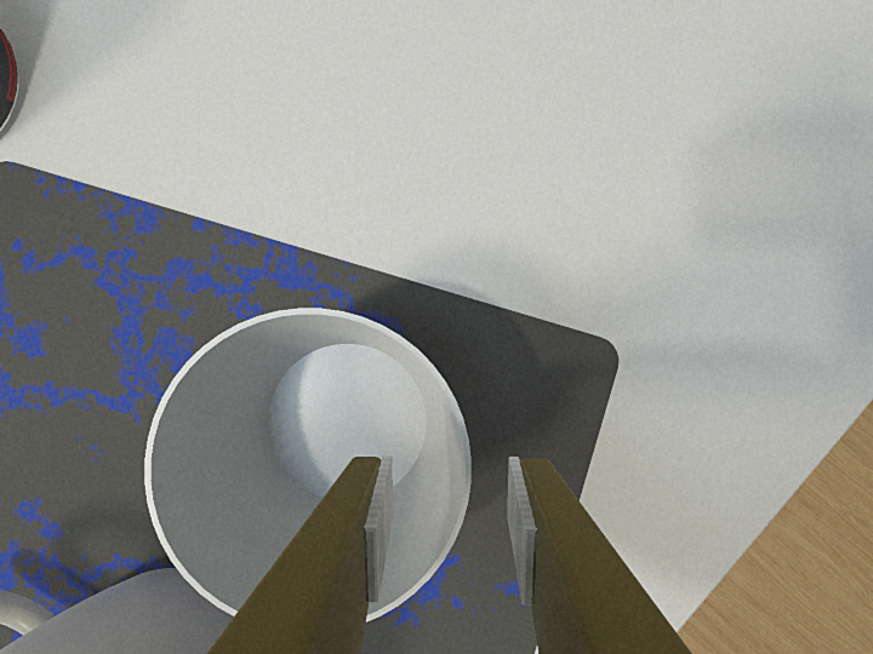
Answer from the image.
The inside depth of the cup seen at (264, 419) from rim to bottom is 81 millimetres.
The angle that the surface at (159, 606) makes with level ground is 84°.
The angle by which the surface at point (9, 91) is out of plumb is 0°.
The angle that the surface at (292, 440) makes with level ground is 0°.
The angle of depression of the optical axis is 88°.
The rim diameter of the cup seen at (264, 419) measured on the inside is 82 millimetres.
